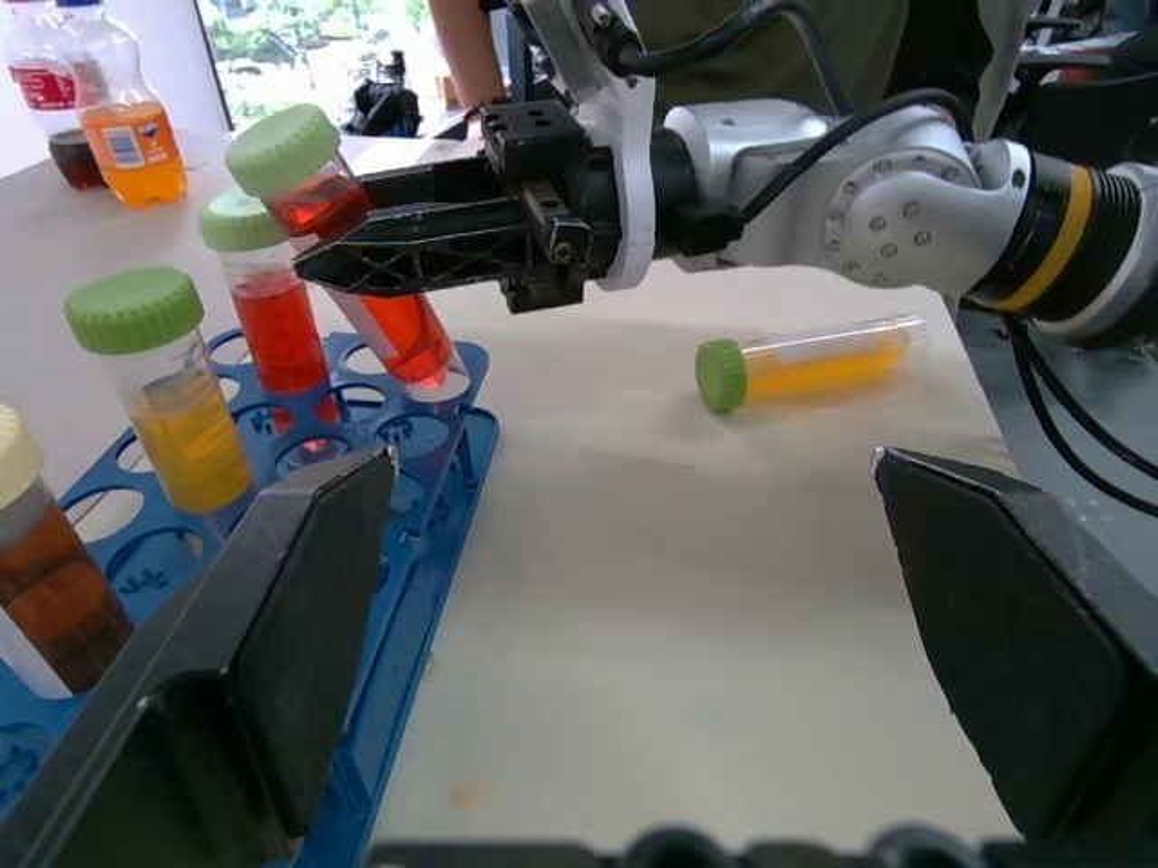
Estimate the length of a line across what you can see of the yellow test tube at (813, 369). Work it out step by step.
Actual span ≈ 3.1 cm
Endpoints: (808, 332), (816, 391)
Apparent span = √((816 − 808)² + (391 − 332)²) = 60 px
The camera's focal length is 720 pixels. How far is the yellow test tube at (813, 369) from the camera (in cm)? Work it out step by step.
Depth = focal length × actual span ÷ apparent span = 720 × 3.1 ÷ 60 = 37.2 cm
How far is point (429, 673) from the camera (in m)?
0.25
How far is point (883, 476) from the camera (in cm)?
9.9
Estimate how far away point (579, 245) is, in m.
0.23
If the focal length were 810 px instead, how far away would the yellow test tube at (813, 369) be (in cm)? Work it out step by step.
Depth = focal length × actual span ÷ apparent span = 810 × 3.1 ÷ 60 = 41.9 cm
